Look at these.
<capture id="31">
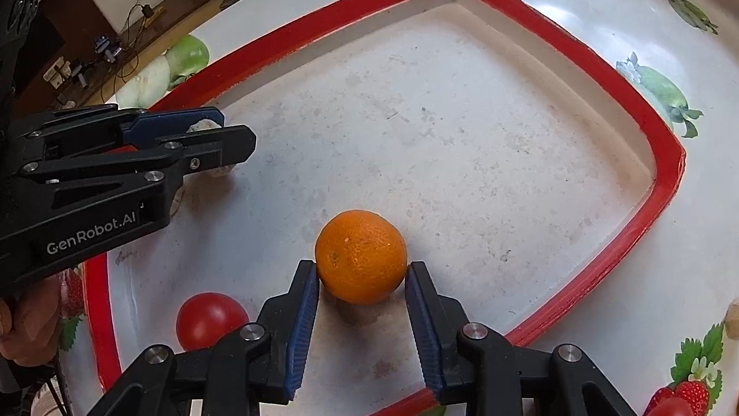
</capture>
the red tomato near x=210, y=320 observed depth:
11 cm
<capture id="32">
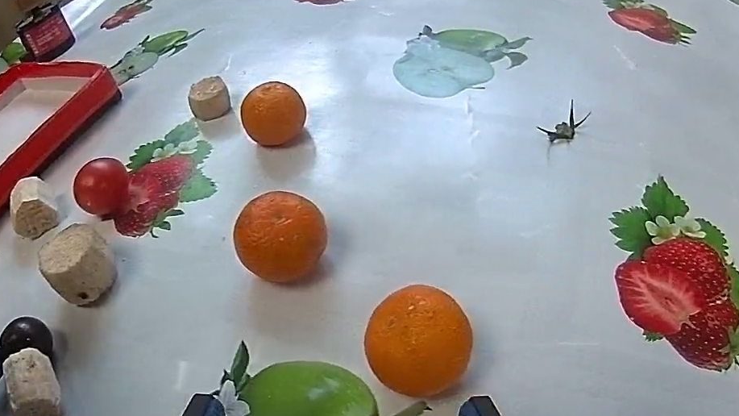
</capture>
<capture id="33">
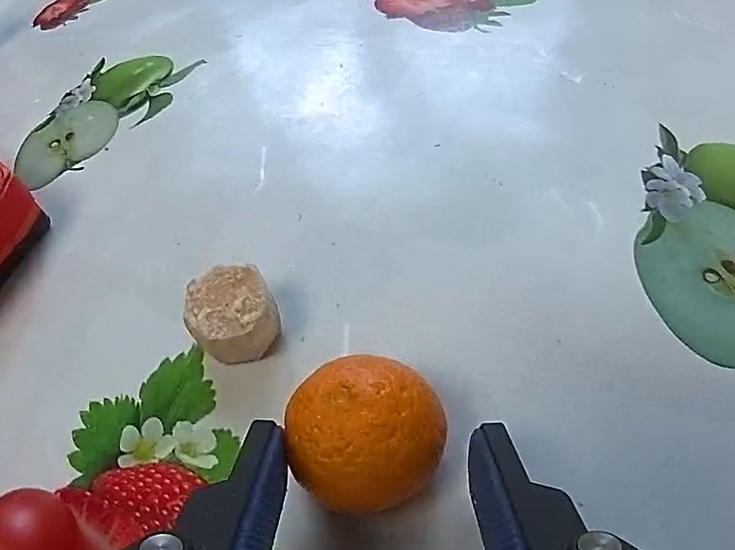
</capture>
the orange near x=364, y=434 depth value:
11 cm
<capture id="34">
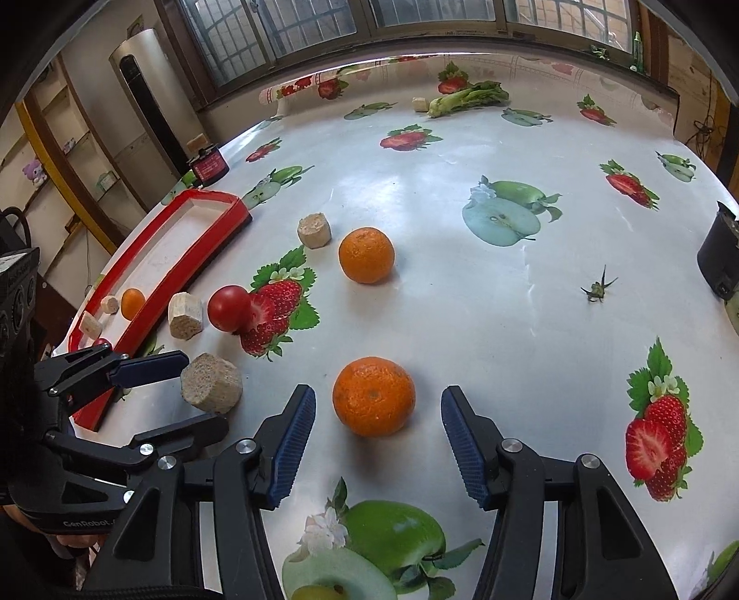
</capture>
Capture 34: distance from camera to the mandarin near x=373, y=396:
11 cm
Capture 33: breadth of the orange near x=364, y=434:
3 cm
